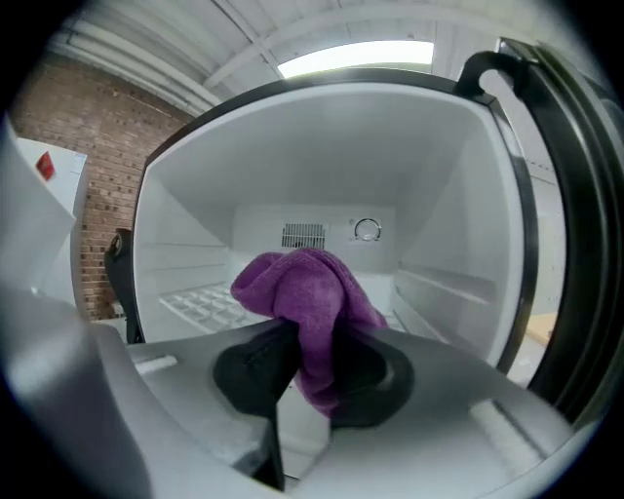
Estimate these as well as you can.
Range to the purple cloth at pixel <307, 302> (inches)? 4 in
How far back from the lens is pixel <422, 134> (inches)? 3 in
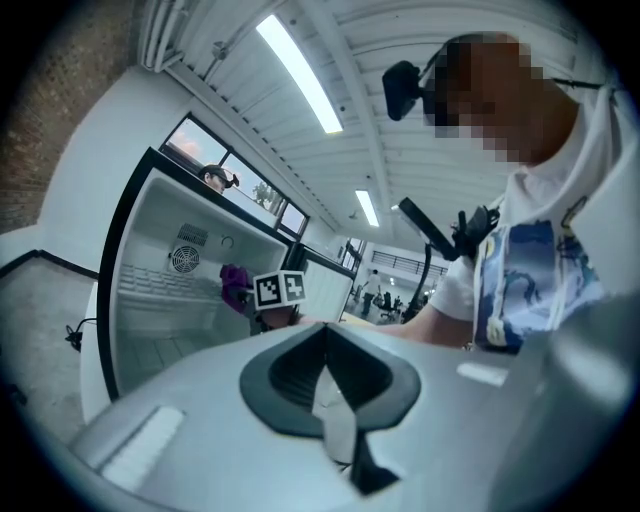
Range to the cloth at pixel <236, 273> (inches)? 13 in
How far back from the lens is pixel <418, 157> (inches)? 57 in
